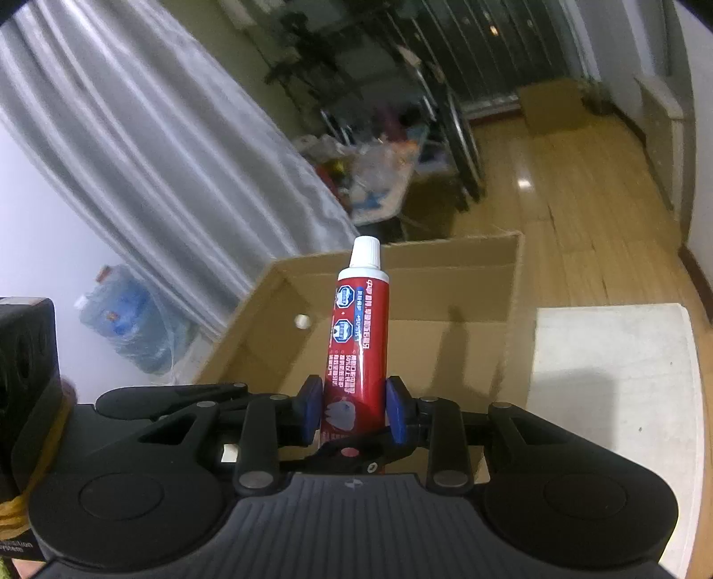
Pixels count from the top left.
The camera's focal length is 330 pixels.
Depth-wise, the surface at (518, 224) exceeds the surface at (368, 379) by 103.9 centimetres.
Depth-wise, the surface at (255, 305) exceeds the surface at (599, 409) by 18.5 centimetres.
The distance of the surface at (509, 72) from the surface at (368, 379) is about 225.4 centimetres.
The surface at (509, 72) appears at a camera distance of 155.3 centimetres.
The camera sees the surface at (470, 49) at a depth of 152.1 centimetres.
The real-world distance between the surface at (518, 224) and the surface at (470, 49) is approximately 130.6 centimetres.
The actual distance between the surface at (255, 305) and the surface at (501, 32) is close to 212.8 centimetres.
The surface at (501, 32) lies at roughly 135.7 centimetres from the camera.
